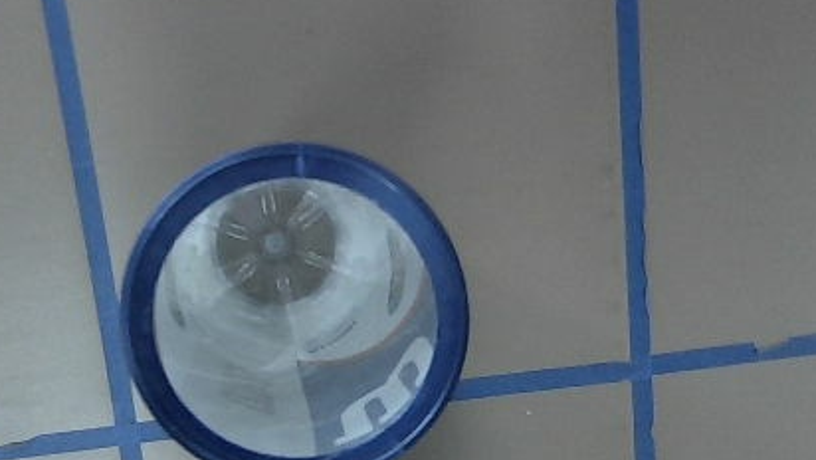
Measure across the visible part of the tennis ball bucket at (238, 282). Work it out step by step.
True size ~ 10.2 cm
Edges: (123, 315), (466, 315)
Size in the image = 466 - 123 = 343 px
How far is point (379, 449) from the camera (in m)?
0.308
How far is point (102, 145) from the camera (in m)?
0.380
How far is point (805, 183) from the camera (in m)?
0.402
